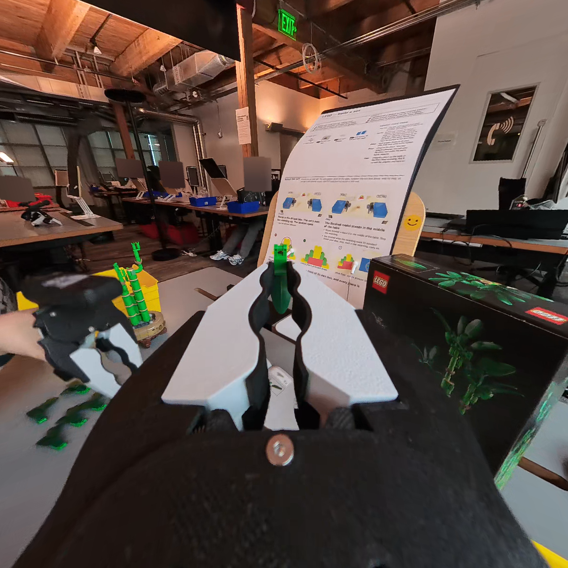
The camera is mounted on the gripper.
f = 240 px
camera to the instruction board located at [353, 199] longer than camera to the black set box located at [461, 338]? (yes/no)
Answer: Yes.
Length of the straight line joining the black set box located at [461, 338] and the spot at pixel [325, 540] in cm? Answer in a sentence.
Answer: In the real scene, the black set box located at [461, 338] and the spot at pixel [325, 540] are separated by 24 cm, point to point.
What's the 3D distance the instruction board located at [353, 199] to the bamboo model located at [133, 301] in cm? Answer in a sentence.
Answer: The instruction board located at [353, 199] and the bamboo model located at [133, 301] are 52 cm apart.
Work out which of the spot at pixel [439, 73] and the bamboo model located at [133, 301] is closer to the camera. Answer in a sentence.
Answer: For the spot at pixel [439, 73] versus the bamboo model located at [133, 301], closer to the camera is the bamboo model located at [133, 301].
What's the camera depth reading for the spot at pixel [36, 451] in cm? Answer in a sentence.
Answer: Measured from the camera, the spot at pixel [36, 451] is 35 cm away.
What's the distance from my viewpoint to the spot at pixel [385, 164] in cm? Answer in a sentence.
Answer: The depth of the spot at pixel [385, 164] is 40 cm.
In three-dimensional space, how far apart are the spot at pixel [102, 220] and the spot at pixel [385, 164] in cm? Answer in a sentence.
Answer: The estimated distance from the spot at pixel [385, 164] to the spot at pixel [102, 220] is 209 cm.
